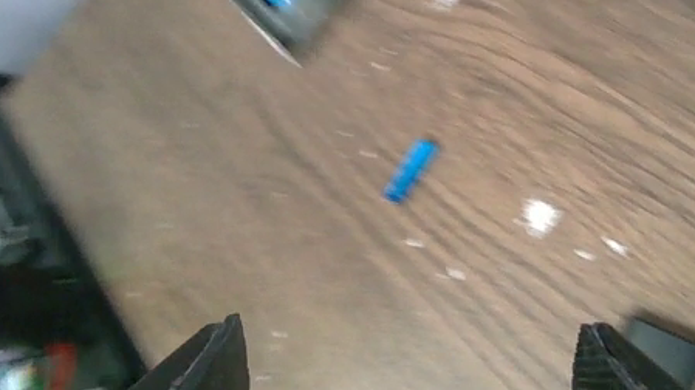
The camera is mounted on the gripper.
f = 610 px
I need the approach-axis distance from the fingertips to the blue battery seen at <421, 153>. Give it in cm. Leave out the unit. 26.4
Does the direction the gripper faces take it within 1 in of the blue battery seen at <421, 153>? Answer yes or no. no
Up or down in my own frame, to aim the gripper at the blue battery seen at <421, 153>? down
